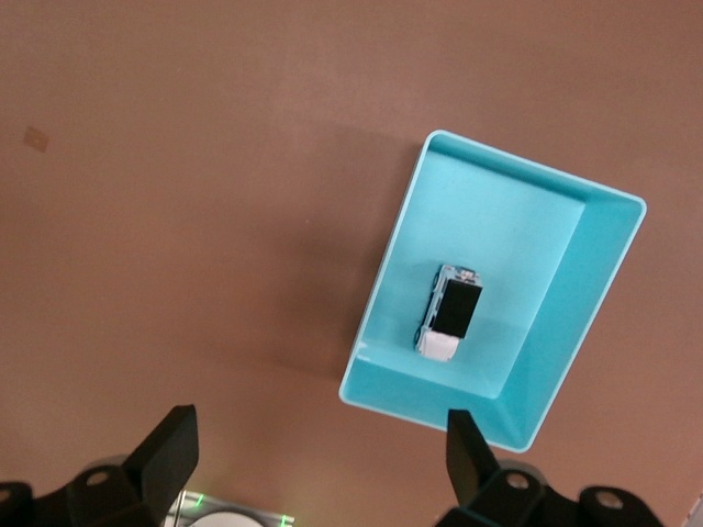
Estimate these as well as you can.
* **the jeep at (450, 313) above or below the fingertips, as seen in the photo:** above
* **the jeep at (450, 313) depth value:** 51.5 centimetres
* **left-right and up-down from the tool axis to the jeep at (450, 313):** 13.1 centimetres right and 3.9 centimetres down
